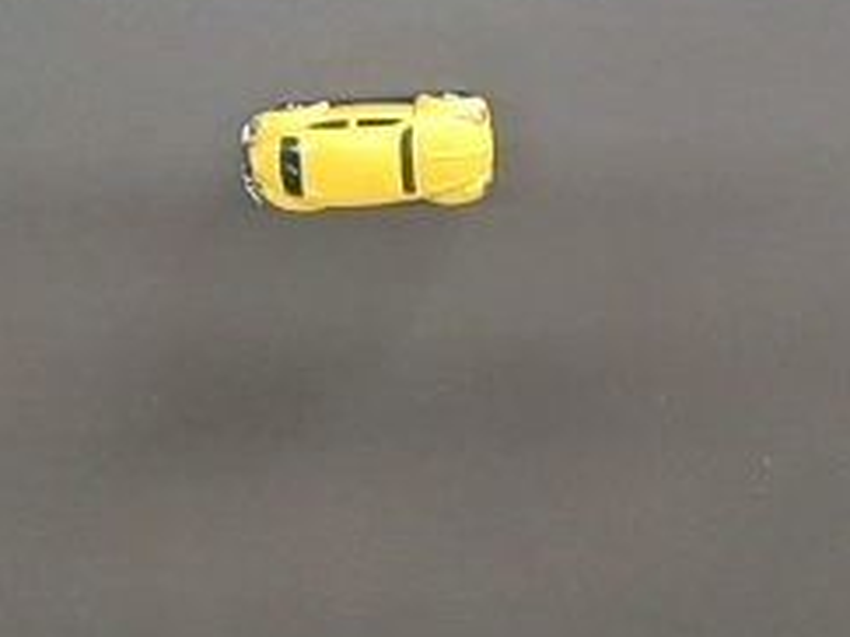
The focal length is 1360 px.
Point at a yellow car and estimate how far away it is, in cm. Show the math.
Position in the image: (316, 155)
Edge pixels: (242, 158), (490, 146)
Apparent span = √((490 - 242)² + (158 - 146)²) = 248 px
True span ≈ 10.7 cm
Distance = focal length × true span / apparent span = 1360 × 10.7 / 248 = 58.7 cm
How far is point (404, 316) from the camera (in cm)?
62.7
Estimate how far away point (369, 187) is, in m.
0.579
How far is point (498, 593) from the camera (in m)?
0.660
